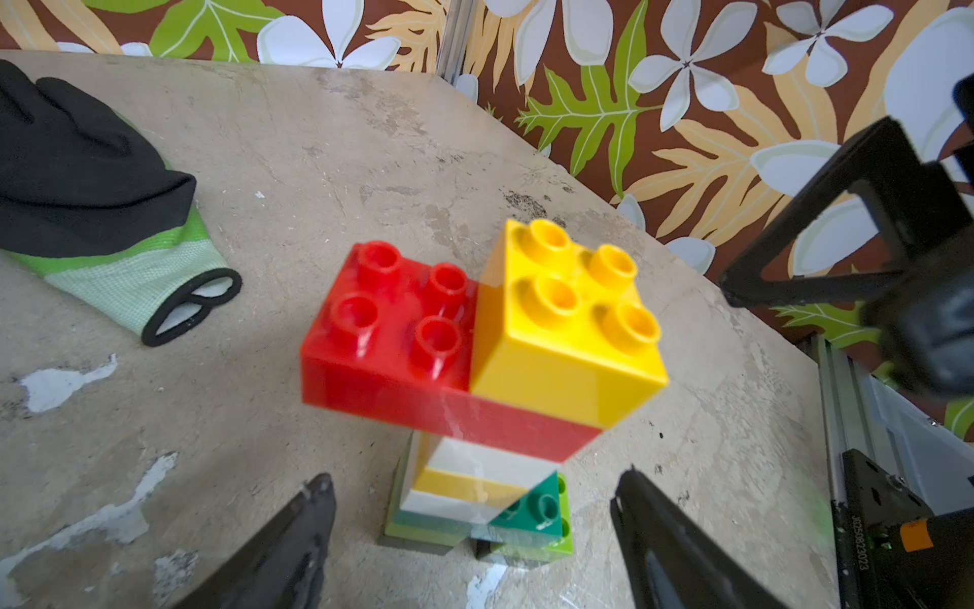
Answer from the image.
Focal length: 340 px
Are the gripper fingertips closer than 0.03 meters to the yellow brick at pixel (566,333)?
no
